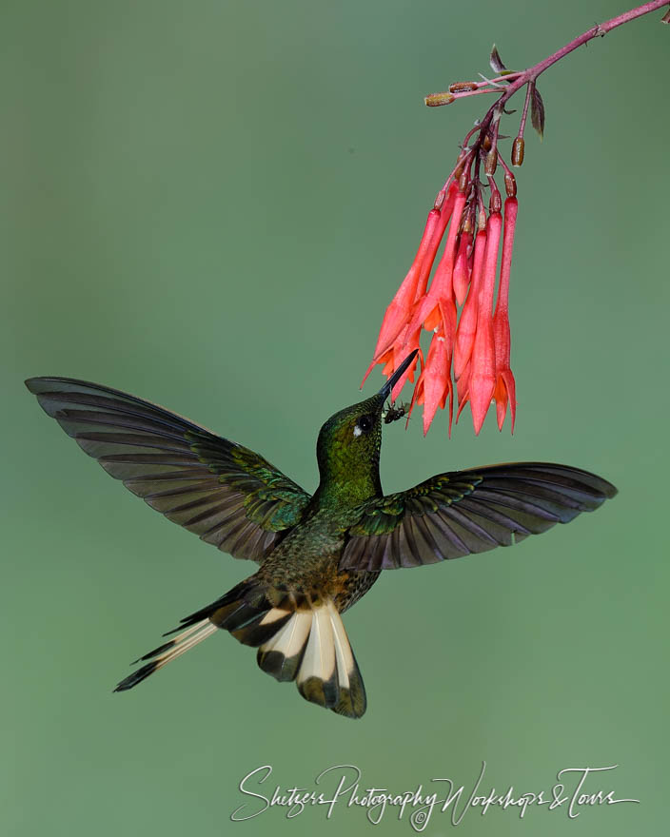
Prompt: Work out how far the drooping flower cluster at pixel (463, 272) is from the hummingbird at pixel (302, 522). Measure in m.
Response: 0.088

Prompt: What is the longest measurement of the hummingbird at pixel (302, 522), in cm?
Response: 15.4

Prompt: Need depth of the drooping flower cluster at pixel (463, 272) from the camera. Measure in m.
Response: 0.375

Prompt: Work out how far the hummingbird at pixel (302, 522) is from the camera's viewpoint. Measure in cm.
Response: 40.9

